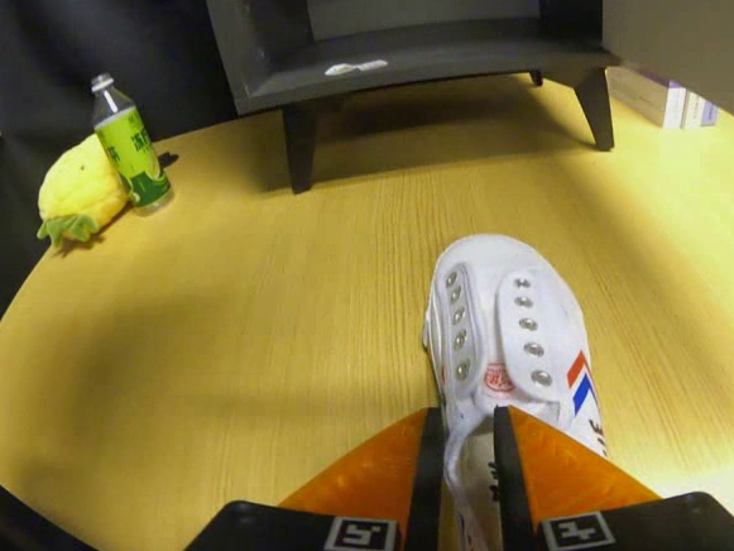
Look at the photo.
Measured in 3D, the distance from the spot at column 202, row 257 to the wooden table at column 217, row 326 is 10.3 cm.
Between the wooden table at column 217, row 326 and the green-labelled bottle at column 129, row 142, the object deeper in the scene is the green-labelled bottle.
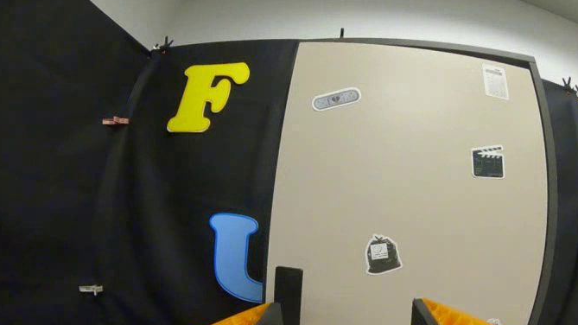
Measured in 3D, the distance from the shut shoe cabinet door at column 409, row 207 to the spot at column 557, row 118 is 102.3 cm.
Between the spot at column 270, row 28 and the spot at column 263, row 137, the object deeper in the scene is the spot at column 270, row 28.
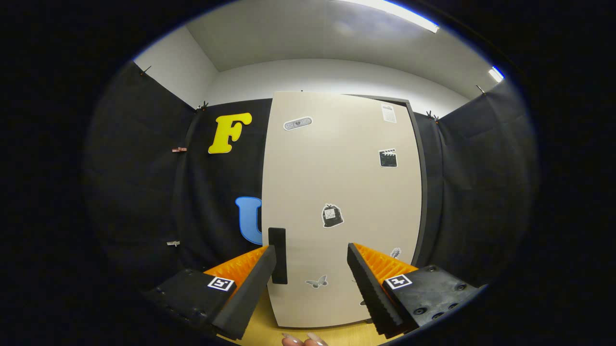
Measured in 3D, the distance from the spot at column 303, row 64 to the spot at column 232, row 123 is 85.2 cm.
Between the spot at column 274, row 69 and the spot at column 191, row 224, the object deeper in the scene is the spot at column 274, row 69.
